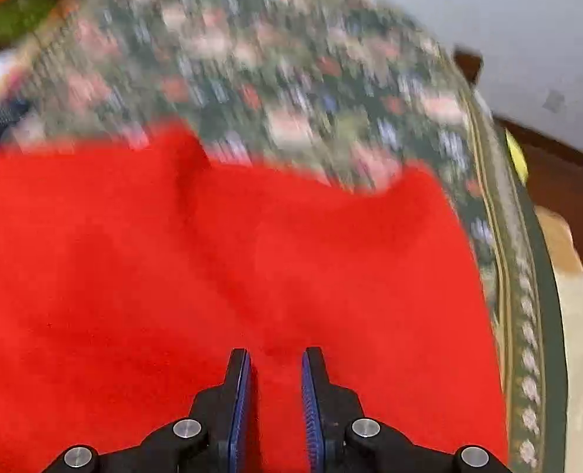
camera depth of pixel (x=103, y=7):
0.521 meters
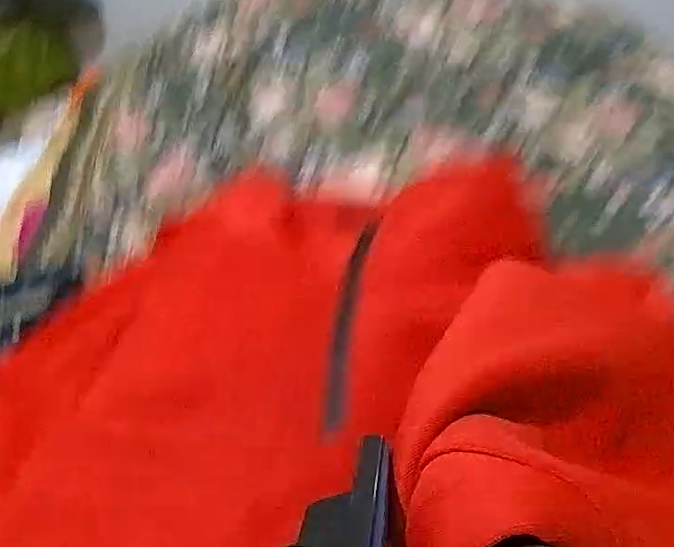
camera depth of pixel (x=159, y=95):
0.626 meters
